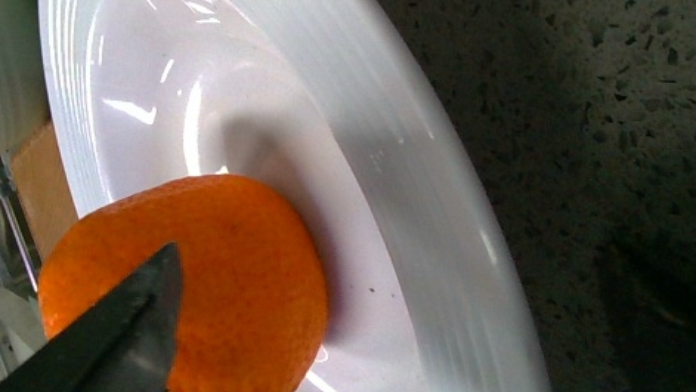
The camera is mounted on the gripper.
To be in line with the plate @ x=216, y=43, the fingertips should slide 4.0 cm to the left.
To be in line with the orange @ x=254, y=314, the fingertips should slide 2.6 cm to the left.
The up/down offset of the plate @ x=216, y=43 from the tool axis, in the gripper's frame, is 0.8 cm up.
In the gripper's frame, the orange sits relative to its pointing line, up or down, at 3.5 cm down.
